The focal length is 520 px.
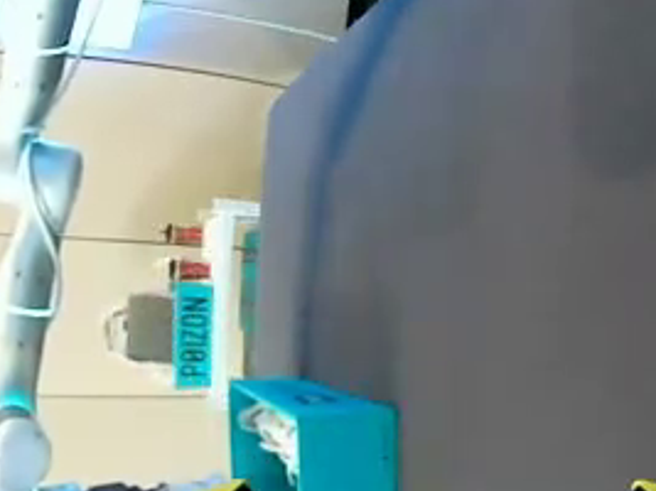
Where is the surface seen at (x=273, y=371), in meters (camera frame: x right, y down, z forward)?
(-0.122, 0.269, 1.101)

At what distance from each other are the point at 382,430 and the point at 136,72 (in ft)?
6.967

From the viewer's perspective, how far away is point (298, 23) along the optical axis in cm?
258.1

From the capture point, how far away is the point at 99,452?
93.45 inches

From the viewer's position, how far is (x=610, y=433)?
34.8 cm

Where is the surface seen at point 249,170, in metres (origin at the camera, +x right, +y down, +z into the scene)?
(-0.388, -0.362, 2.494)

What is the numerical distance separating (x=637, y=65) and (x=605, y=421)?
0.300m

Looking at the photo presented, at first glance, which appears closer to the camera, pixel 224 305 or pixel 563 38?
pixel 563 38

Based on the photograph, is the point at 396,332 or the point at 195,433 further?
the point at 195,433

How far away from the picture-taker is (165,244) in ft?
7.953

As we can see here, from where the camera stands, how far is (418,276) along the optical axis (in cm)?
62.3

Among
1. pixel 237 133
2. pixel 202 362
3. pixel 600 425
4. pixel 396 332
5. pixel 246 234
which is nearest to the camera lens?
pixel 600 425

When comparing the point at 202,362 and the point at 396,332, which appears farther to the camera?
the point at 202,362

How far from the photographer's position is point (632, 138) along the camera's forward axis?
36.0cm

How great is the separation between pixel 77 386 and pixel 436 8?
241.9 centimetres

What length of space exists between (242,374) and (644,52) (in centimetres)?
227.5

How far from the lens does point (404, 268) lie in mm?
656

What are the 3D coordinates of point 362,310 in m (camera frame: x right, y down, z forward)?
(0.049, 0.094, 0.749)

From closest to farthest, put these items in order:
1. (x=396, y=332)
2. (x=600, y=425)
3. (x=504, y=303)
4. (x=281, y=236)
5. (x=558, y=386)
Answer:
(x=600, y=425) → (x=558, y=386) → (x=504, y=303) → (x=396, y=332) → (x=281, y=236)

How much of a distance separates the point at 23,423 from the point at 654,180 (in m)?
0.826

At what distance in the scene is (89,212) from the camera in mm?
2247

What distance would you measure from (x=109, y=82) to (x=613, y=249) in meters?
2.310

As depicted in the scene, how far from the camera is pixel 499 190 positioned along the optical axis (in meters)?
0.503
